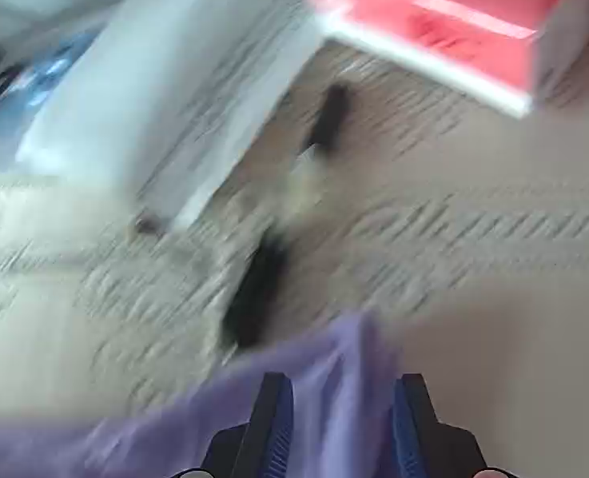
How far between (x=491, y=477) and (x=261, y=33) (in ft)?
0.805

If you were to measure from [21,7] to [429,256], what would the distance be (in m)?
0.654

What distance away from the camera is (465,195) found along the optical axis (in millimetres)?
179

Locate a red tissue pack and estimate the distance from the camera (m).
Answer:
[457,10], 0.161 m

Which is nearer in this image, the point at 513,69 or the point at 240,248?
the point at 513,69

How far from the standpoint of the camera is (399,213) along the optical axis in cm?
18.5

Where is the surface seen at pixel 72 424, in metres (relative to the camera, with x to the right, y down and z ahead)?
(-0.100, 0.080, 0.193)

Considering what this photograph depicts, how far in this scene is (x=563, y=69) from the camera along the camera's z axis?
0.178 metres

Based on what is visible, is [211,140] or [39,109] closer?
[211,140]

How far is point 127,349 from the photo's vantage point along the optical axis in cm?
20.1

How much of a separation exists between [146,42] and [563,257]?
0.259 metres

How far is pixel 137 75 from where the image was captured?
26.6 cm

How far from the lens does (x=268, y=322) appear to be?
7.20 inches

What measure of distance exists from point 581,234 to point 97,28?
34.9 centimetres

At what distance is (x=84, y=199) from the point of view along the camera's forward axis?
0.837 ft

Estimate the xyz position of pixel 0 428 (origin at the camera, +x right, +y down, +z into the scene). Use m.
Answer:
(-0.152, 0.093, 0.205)

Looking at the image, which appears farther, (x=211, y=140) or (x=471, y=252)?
(x=211, y=140)

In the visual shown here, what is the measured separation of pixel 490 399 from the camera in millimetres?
143
